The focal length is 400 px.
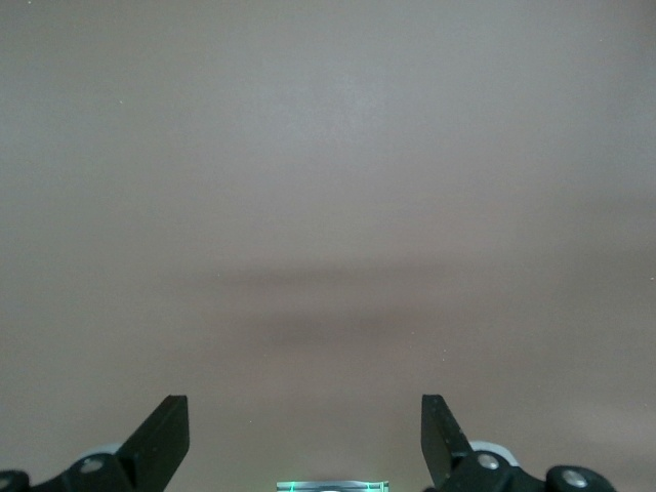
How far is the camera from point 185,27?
54.9cm

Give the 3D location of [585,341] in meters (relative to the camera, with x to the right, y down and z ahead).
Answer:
(0.412, 0.148, 0.637)

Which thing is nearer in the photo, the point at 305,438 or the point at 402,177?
the point at 402,177

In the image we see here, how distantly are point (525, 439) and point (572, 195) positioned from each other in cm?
41.3

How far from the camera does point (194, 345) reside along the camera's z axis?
2.095ft

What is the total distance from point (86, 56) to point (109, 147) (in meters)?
0.125

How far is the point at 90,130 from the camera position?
57.6 cm

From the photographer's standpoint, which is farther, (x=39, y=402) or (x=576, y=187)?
(x=39, y=402)

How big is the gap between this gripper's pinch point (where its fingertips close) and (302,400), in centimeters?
52.8

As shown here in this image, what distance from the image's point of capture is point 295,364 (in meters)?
0.644

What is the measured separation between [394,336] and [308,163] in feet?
0.991

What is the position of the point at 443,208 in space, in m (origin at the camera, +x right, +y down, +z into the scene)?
(0.168, -0.063, 0.597)

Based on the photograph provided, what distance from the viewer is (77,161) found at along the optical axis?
58.4cm

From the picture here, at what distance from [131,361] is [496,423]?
2.017ft

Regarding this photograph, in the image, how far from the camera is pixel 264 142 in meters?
0.579

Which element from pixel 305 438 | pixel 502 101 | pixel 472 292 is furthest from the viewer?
pixel 305 438

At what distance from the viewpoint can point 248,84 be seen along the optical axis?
0.564 m

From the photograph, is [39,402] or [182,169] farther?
[39,402]

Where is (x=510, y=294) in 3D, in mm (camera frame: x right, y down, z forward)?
(283, 70, 622)

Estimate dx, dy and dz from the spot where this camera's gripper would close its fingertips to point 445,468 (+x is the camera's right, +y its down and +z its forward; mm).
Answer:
(45, 5, -44)

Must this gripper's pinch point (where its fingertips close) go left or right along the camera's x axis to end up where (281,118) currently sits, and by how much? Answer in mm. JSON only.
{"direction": "left", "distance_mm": 61}

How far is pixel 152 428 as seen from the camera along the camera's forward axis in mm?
125

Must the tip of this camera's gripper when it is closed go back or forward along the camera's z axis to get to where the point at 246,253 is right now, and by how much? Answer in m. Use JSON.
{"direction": "forward", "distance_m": 0.446}

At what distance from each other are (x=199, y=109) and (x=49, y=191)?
0.855 ft

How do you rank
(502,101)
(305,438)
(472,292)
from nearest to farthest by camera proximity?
(502,101) < (472,292) < (305,438)

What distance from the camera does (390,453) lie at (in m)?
0.675

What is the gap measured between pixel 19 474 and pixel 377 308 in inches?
21.54
